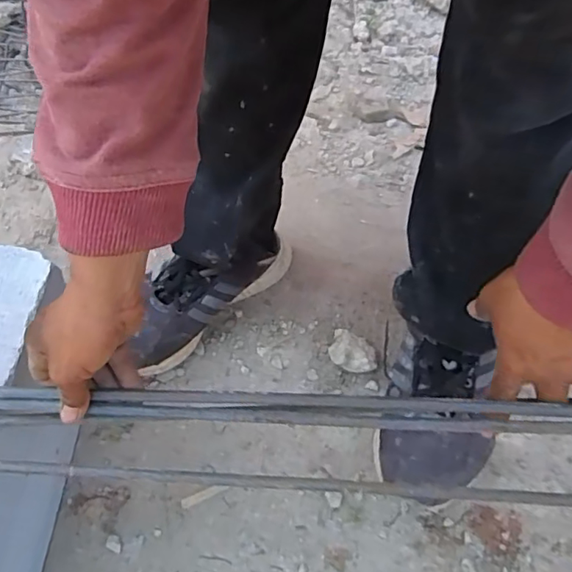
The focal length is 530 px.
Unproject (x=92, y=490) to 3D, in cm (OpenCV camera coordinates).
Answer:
(-21.3, 21.9, 56.9)

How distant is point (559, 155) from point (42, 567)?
57.4 cm

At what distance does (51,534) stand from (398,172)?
0.692m

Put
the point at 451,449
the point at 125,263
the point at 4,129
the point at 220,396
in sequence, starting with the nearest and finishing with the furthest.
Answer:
the point at 125,263 → the point at 220,396 → the point at 451,449 → the point at 4,129

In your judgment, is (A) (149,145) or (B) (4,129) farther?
(B) (4,129)

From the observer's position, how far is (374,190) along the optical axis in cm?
83.4

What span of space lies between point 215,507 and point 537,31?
500 millimetres

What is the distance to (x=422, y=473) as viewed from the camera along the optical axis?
1.802ft

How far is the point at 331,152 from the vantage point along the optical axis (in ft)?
2.904

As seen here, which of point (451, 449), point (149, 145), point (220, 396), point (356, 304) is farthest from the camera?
point (356, 304)

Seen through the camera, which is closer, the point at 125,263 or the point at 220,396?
the point at 125,263

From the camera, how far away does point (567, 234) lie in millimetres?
310

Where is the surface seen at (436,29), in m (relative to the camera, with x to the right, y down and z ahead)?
(0.296, -0.523, 1.083)

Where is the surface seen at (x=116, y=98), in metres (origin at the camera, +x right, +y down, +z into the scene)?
(-0.092, -0.101, 0.265)

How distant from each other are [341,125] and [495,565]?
2.162 feet

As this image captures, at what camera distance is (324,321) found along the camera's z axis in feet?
2.265

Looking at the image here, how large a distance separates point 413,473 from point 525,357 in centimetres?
21.3

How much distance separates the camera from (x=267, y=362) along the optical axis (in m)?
0.658

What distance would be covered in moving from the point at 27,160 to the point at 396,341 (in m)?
0.621

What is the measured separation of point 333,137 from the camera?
0.906m

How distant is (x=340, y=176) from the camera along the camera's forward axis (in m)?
0.853

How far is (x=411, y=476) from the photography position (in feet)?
1.793

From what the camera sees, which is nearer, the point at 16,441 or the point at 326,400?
the point at 326,400
